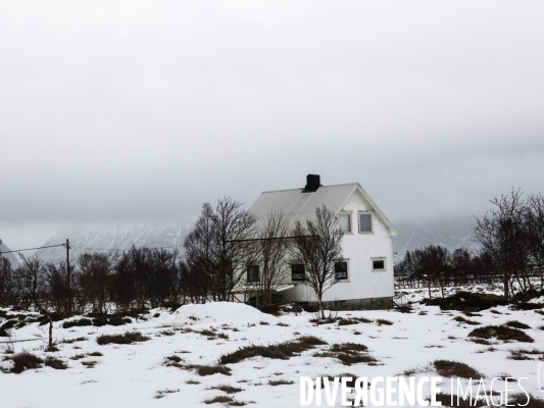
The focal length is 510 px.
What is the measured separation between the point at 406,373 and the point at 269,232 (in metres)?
26.8

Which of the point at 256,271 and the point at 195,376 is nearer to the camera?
the point at 195,376

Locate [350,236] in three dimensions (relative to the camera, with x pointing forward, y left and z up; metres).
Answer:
(37.31, -5.68, -2.33)

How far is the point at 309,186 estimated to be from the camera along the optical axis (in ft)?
133

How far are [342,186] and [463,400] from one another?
104 feet

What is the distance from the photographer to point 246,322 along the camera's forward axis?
22275 millimetres

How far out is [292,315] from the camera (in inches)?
1056

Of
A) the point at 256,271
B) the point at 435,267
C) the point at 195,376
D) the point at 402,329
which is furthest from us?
the point at 435,267

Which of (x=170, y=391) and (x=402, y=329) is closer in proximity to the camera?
(x=170, y=391)

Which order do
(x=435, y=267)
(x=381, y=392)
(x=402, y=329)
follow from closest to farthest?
1. (x=381, y=392)
2. (x=402, y=329)
3. (x=435, y=267)

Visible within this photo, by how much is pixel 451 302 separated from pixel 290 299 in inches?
443

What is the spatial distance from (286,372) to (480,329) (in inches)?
317

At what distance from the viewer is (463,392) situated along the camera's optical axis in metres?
7.88

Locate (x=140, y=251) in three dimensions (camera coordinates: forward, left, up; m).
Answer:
(66.96, 17.29, -6.24)

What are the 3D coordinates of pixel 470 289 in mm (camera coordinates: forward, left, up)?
(62743, -23955, -10326)

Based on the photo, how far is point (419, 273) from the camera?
61553mm

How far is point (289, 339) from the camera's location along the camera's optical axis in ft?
51.2

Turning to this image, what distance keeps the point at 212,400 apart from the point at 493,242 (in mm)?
31449

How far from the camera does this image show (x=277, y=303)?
36.6 metres

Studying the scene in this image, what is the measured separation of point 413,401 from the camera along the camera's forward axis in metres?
7.43

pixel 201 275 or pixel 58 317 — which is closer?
pixel 58 317

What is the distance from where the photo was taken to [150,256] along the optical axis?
65.1 metres

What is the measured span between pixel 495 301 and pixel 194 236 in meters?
22.0
